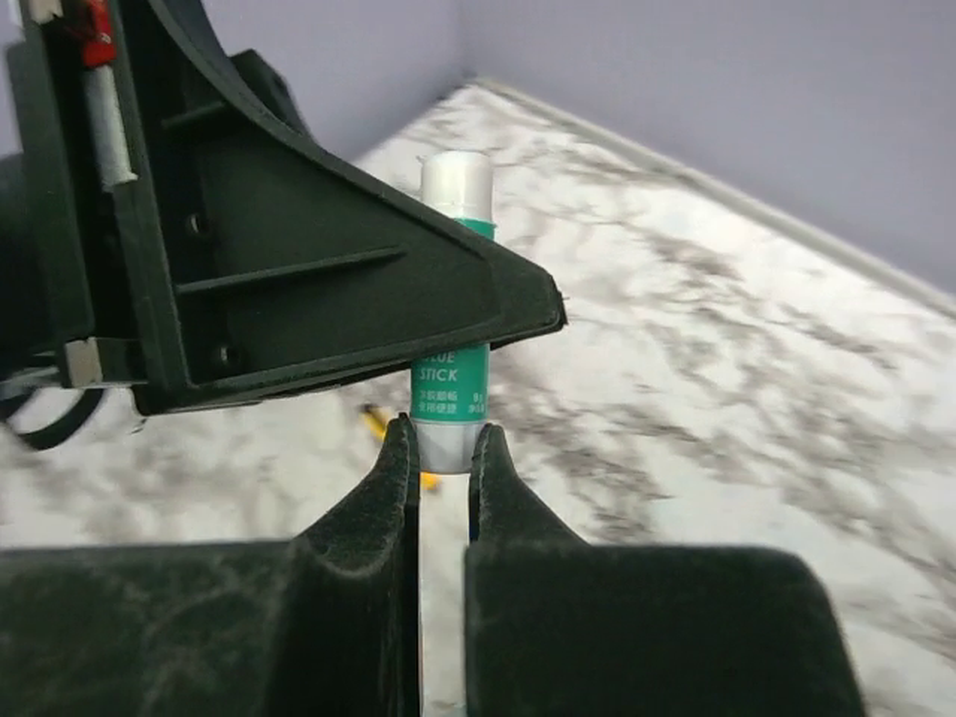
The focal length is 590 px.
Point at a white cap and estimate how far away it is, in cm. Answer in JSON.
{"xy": [456, 178], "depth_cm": 13.7}
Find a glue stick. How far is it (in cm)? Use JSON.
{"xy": [450, 381], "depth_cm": 13.4}
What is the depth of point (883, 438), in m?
0.445
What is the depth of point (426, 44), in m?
0.747
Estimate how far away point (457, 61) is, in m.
0.798
